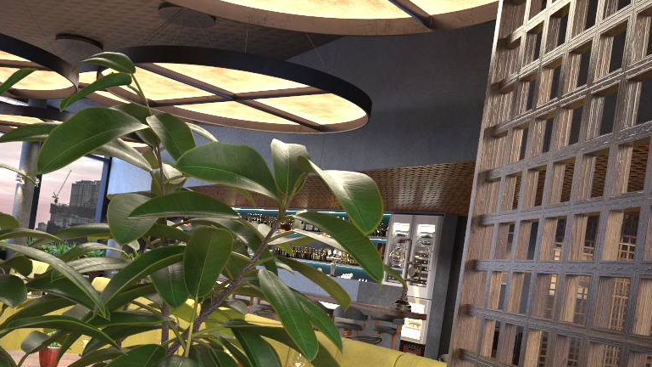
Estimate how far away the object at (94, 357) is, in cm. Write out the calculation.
Endpoints: (78, 359), (115, 351)
True size ~ 21.7 cm
Size in the image = sqrt((115 - 78)**2 + (359 - 351)**2) = 38 px
Focal length ~ 750 px
Distance from the camera = focal length * true size / size in the image = 750 * 21.7 / 38 = 428.3 cm
